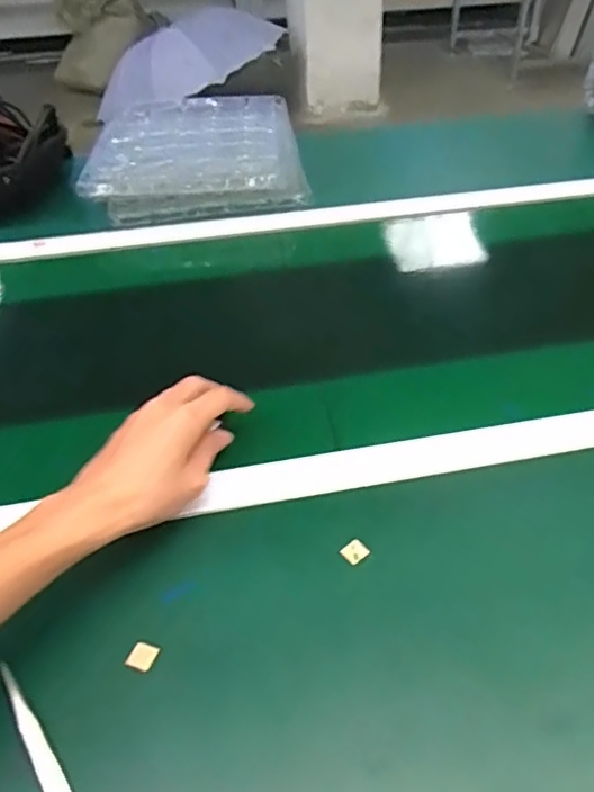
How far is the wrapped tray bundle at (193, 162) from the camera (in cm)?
93.8
